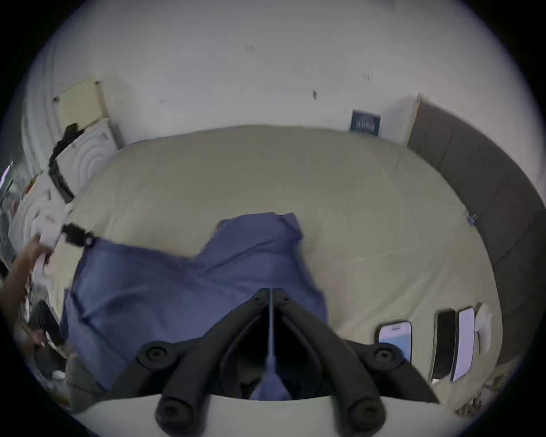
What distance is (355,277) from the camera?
23.3cm

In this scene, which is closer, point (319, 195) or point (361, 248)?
point (361, 248)

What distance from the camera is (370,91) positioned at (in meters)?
0.575

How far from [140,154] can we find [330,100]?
1.106 meters

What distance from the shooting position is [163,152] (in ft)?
2.126

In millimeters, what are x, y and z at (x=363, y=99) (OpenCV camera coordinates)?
(487, -639, 621)

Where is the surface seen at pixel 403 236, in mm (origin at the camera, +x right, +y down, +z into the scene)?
(278, 37, 271)

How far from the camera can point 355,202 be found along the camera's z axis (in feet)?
1.128

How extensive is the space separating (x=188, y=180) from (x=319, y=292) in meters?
0.450

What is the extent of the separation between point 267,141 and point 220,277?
1.836 ft

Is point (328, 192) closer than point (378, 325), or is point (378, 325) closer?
point (378, 325)

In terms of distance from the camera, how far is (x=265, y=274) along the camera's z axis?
0.726ft

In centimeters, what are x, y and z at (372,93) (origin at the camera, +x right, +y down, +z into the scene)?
(53.0, -66.9, 57.7)

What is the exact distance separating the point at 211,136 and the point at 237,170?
427 mm

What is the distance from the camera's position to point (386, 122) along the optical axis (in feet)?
2.200

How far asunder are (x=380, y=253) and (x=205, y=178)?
0.471 meters

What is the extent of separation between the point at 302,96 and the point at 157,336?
1.030m

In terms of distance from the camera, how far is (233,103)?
0.749 metres

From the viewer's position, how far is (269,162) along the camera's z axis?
18.99 inches

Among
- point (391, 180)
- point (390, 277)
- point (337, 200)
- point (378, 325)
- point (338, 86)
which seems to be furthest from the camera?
point (338, 86)

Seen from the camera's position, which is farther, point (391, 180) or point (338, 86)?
point (338, 86)

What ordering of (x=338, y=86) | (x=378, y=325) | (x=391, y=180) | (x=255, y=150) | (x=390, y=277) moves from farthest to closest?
1. (x=338, y=86)
2. (x=255, y=150)
3. (x=391, y=180)
4. (x=390, y=277)
5. (x=378, y=325)

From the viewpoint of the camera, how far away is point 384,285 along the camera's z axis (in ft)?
0.708
